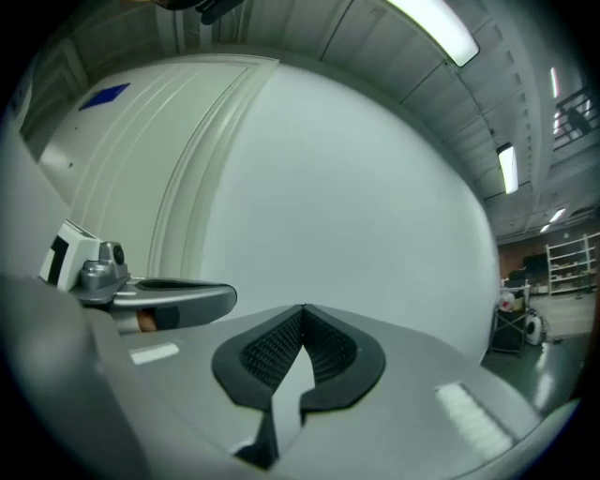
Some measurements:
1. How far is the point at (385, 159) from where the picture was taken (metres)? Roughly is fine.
~0.41 metres.
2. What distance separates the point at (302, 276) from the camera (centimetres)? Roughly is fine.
~24 centimetres.
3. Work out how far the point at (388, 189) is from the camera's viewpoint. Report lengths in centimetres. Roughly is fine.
~37 centimetres.
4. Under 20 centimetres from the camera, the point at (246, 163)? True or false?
False.
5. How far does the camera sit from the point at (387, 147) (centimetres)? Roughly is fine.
~43 centimetres.
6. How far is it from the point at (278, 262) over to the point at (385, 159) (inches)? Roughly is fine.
~19 inches.
